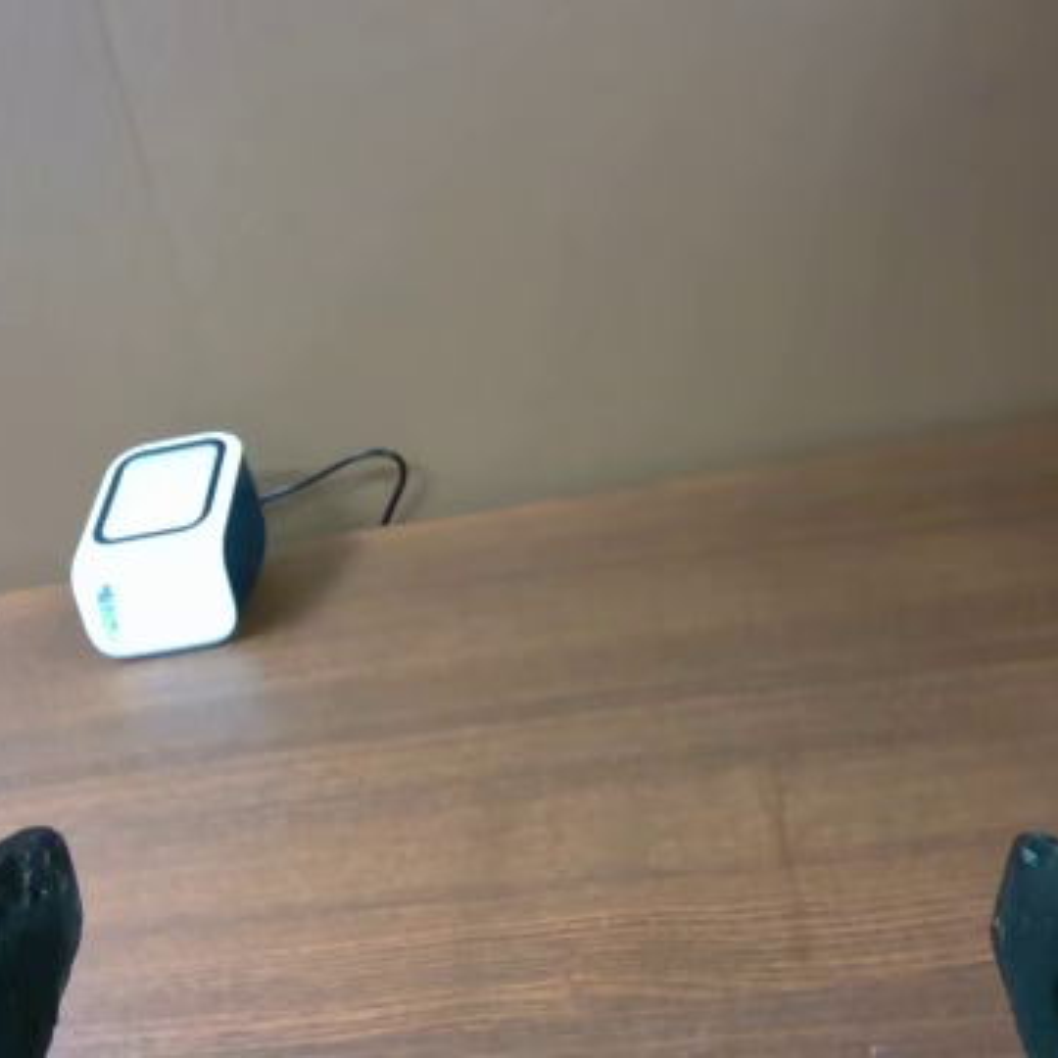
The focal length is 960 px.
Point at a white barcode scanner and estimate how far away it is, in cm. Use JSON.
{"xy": [166, 568], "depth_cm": 52.0}
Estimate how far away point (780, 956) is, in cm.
29.4
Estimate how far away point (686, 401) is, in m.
0.62
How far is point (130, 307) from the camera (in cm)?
59.9
